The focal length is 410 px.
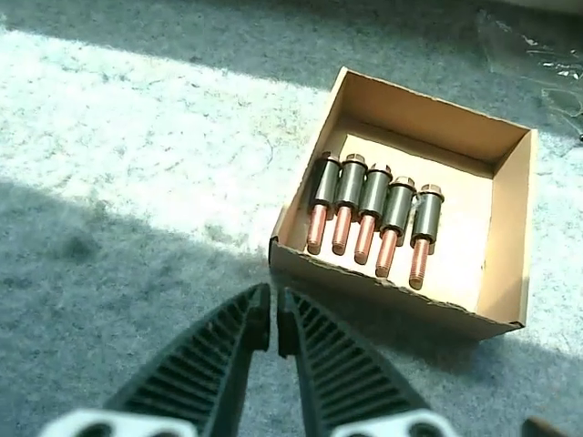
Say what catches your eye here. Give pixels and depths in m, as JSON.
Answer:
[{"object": "cardboard box", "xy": [493, 173], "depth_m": 0.340}]

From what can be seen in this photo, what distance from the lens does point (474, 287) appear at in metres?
0.294

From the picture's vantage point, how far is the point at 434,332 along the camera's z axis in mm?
278

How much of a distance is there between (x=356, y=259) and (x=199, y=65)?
0.716 ft

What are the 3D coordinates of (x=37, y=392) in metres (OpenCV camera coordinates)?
(-0.153, 0.101, 0.237)

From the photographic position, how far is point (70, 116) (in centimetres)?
32.2

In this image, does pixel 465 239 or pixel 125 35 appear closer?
pixel 465 239

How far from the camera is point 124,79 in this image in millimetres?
345

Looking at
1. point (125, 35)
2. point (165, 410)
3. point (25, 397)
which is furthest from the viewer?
point (125, 35)

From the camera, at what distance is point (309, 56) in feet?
1.243

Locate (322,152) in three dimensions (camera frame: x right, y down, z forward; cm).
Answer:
(1.6, -5.3, 32.7)

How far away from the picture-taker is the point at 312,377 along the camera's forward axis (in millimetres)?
89

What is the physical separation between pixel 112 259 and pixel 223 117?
140 mm

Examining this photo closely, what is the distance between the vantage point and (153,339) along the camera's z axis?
0.844ft

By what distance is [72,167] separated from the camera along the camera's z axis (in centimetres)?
30.3

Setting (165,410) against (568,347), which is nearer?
(165,410)

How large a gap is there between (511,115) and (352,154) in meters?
0.171

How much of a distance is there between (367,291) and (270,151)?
0.138 metres
